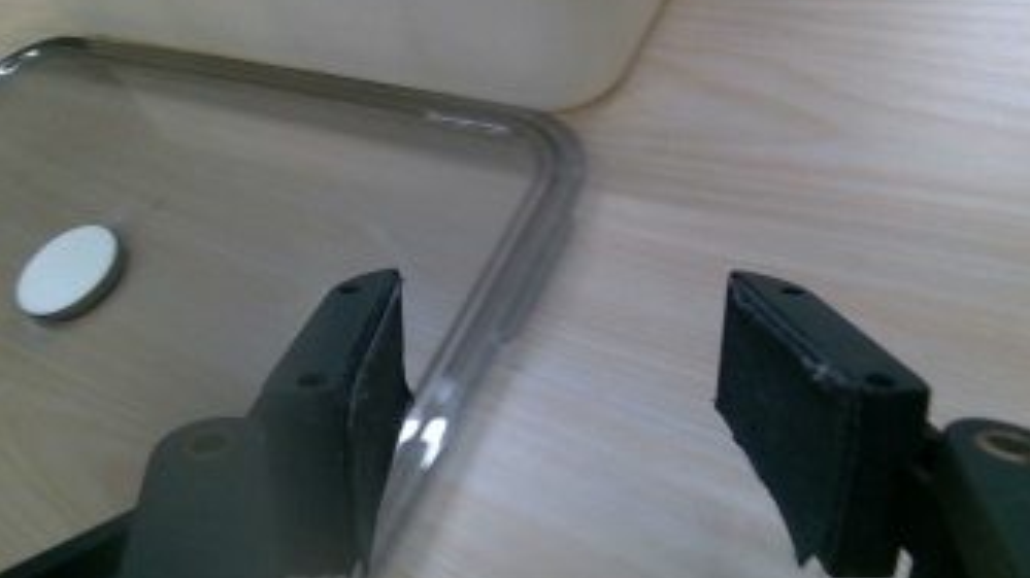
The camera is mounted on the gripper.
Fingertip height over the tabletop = 5.5 cm
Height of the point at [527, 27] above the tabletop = 3.8 cm
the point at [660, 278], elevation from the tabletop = 0.0 cm
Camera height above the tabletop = 15.1 cm
